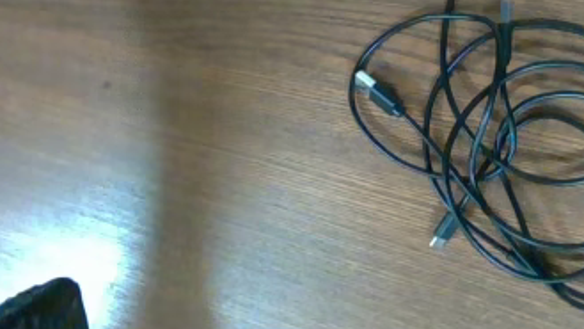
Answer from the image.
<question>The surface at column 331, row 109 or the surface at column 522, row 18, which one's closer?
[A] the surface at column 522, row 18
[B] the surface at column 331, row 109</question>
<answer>[A] the surface at column 522, row 18</answer>
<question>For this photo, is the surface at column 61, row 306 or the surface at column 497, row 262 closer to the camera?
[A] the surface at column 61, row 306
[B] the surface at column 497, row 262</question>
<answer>[A] the surface at column 61, row 306</answer>
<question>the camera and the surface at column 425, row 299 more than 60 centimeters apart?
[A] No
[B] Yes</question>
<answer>[A] No</answer>
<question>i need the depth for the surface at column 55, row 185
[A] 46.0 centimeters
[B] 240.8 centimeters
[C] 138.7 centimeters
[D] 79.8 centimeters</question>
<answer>[A] 46.0 centimeters</answer>
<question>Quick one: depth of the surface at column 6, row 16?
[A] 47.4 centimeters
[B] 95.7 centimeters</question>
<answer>[A] 47.4 centimeters</answer>
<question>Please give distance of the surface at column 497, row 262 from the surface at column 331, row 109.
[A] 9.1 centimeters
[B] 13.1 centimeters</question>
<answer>[B] 13.1 centimeters</answer>
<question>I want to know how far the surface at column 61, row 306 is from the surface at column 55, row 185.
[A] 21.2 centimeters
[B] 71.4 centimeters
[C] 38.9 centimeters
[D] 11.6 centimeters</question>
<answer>[C] 38.9 centimeters</answer>
